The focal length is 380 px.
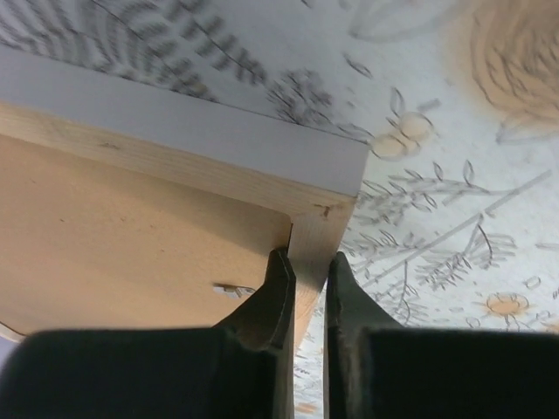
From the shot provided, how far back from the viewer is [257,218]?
13.5 centimetres

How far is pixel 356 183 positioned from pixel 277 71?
0.035 metres

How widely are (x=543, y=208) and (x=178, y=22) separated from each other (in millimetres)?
112

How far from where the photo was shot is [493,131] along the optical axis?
90 millimetres

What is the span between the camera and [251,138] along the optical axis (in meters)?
0.106

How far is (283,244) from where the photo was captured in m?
0.143

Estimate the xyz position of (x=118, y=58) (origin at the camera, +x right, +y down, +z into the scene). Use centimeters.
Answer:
(-4.4, -4.1, 10.8)

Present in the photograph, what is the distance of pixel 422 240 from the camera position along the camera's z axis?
13.3cm

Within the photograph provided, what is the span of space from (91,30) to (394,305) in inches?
6.31

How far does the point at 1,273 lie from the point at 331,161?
0.285m

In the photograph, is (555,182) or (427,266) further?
(427,266)

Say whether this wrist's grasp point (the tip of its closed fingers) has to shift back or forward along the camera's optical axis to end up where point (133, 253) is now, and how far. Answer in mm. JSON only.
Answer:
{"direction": "forward", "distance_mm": 42}

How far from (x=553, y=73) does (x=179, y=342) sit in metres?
0.089

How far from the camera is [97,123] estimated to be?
0.107 metres

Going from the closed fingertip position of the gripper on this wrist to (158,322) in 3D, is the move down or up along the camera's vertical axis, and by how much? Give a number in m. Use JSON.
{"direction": "down", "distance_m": 0.061}

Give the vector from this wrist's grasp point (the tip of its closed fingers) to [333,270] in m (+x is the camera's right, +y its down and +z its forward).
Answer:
(0.004, -0.001, -0.032)

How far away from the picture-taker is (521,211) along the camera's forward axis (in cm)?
10.8

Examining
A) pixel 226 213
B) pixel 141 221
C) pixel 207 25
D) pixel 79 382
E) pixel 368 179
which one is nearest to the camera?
pixel 79 382

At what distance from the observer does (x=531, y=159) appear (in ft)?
0.305

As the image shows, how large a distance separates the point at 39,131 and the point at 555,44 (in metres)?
0.133

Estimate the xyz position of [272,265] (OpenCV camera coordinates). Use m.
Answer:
(-0.002, 0.018, 0.125)

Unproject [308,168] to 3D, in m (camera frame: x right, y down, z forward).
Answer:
(0.008, -0.011, 0.102)

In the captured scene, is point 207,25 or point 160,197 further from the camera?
point 160,197

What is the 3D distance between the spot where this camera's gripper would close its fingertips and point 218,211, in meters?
0.041

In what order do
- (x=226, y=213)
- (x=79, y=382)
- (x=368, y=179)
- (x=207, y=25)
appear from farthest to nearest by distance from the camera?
(x=226, y=213), (x=368, y=179), (x=207, y=25), (x=79, y=382)

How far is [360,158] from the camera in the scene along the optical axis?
0.104 metres

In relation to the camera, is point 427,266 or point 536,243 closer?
point 536,243
